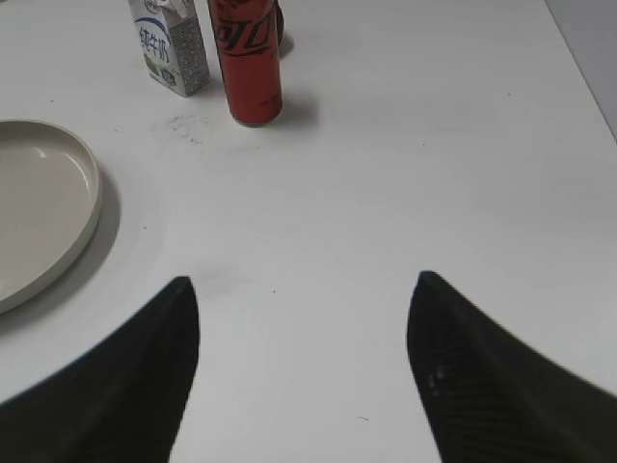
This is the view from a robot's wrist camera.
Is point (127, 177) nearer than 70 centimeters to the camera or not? Yes
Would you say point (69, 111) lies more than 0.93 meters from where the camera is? No
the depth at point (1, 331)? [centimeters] Along the camera's viewing axis, point (1, 331) is 36.0 centimeters out.
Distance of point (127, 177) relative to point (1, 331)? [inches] The vector from point (1, 331) to point (127, 177) has a length of 6.5 inches.
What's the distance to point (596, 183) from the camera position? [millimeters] The distance between the lens and point (596, 183) is 436 millimeters.
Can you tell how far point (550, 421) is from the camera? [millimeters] From the lens, point (550, 421) is about 63 millimeters away.
